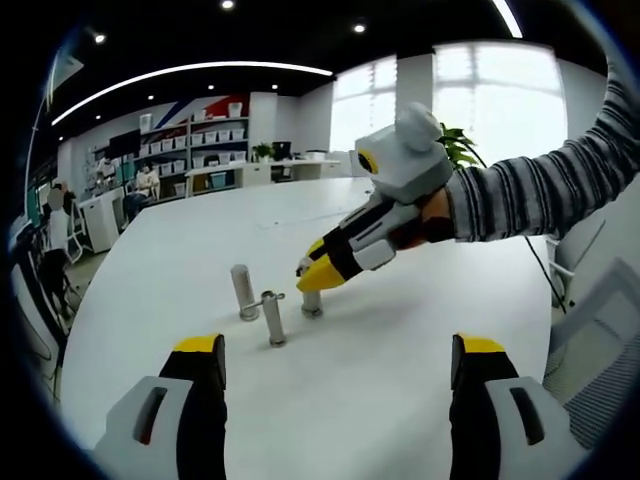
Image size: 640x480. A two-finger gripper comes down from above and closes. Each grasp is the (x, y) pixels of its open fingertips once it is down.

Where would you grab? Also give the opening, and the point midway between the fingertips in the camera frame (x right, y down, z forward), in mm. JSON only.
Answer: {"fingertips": [[241, 330], [299, 308]], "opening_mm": 62, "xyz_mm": [-59, 70, 185]}

